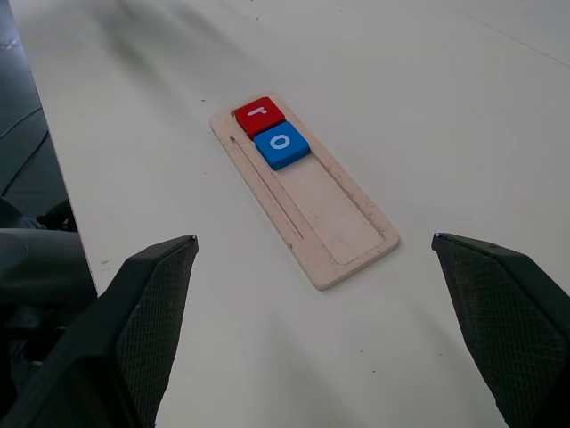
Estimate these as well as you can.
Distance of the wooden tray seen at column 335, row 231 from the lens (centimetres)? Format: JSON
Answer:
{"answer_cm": 21.6}
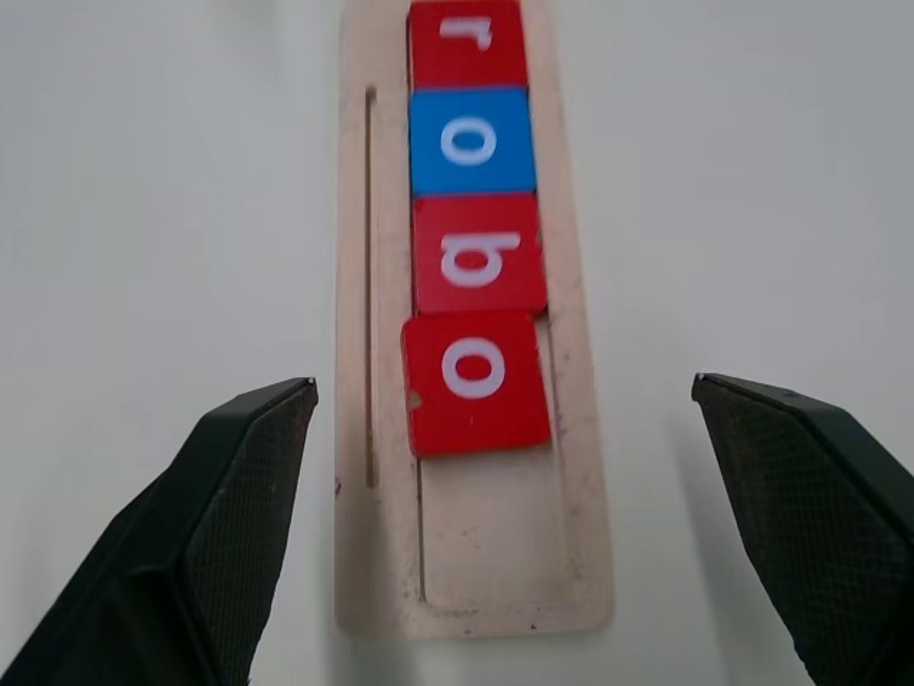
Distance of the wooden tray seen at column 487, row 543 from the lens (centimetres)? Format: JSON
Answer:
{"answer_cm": 12.1}
